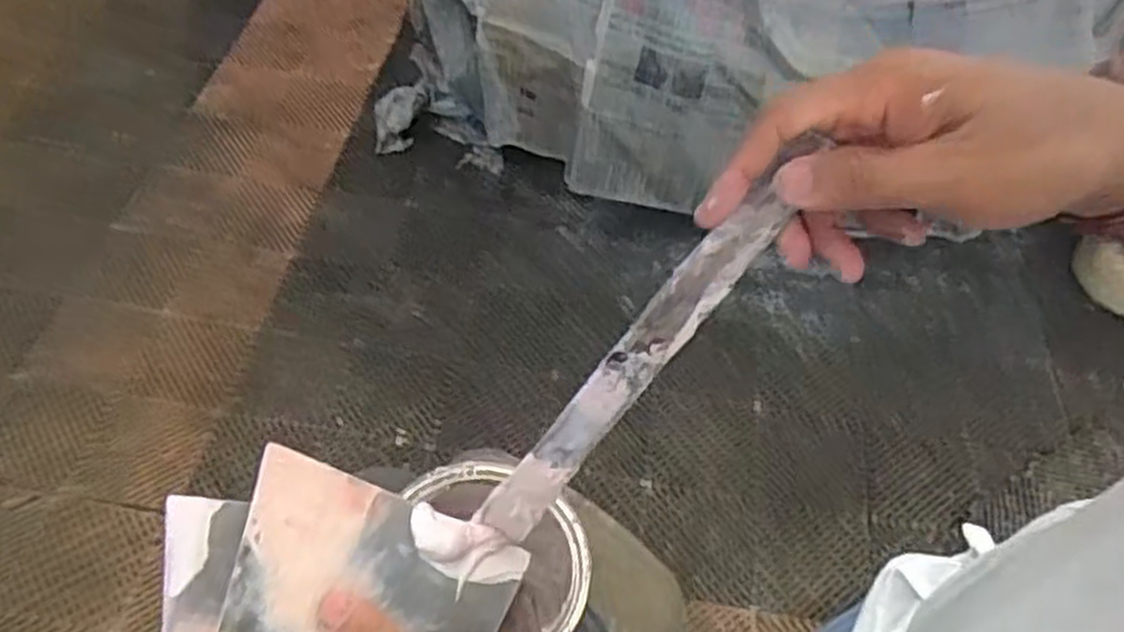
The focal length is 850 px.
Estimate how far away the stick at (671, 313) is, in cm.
40.2
